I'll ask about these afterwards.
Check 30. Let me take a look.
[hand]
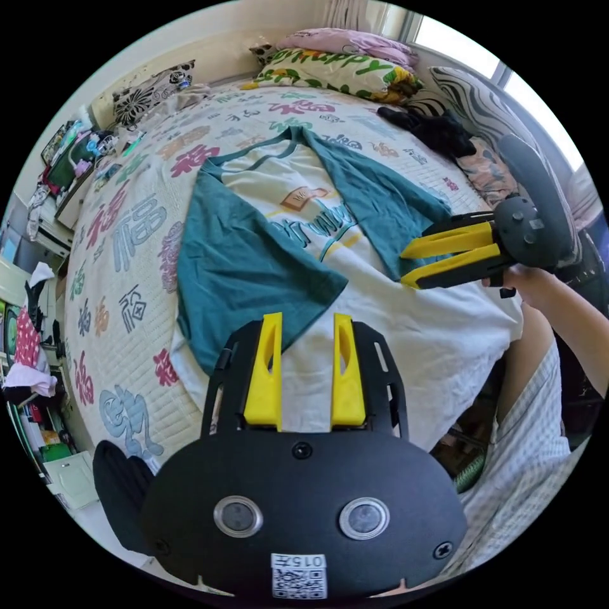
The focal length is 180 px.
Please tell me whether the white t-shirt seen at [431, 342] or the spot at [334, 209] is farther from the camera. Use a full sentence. Measured from the camera, the farther of the white t-shirt seen at [431, 342] and the spot at [334, 209] is the spot at [334, 209].
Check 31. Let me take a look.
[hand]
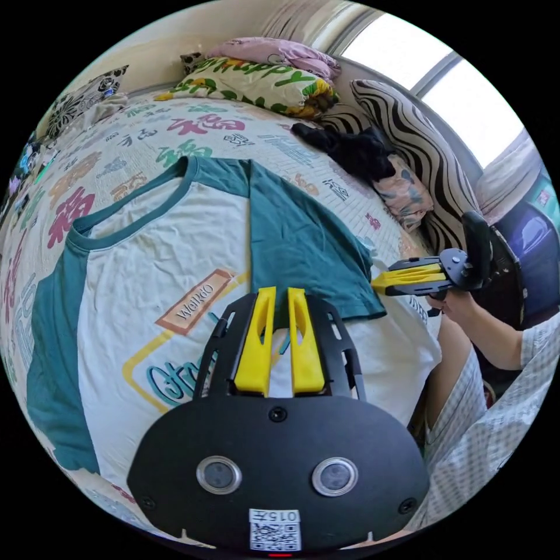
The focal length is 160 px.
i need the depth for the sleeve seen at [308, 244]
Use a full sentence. The camera is separated from the sleeve seen at [308, 244] by 216 mm.
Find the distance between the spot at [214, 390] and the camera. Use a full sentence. The picture puts the spot at [214, 390] at a depth of 56 mm.
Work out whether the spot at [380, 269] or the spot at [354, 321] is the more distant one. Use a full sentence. As for the spot at [380, 269] and the spot at [354, 321], the farther away is the spot at [380, 269].
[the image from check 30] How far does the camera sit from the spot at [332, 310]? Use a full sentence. The spot at [332, 310] lies at roughly 210 mm from the camera.
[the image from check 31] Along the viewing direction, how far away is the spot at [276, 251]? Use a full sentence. The depth at the spot at [276, 251] is 196 mm.
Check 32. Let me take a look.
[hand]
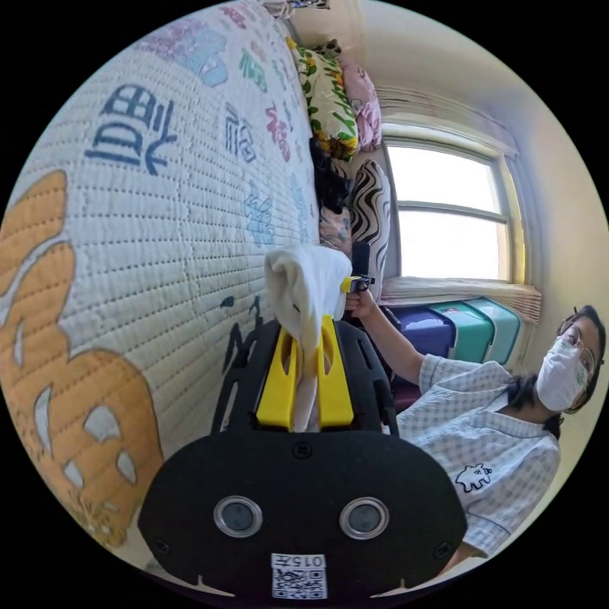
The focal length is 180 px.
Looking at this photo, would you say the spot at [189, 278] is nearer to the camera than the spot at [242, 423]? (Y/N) N.
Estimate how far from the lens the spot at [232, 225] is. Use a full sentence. The spot at [232, 225] sits 145 mm from the camera.
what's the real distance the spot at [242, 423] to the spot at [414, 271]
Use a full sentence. A straight line from the spot at [242, 423] to the spot at [414, 271] would be 1748 mm long.
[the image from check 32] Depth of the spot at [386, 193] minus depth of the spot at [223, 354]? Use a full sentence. The distance from the camera to the spot at [386, 193] exceeds that to the spot at [223, 354] by 768 mm.
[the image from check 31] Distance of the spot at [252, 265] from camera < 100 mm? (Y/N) N.
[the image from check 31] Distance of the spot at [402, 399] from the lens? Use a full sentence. The distance between the lens and the spot at [402, 399] is 192 mm.
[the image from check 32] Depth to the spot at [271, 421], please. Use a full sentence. The z-distance from the camera to the spot at [271, 421] is 60 mm.
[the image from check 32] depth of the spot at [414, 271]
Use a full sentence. The spot at [414, 271] is at a depth of 1430 mm.
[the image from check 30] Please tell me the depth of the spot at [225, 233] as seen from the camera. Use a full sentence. The spot at [225, 233] is at a depth of 221 mm.
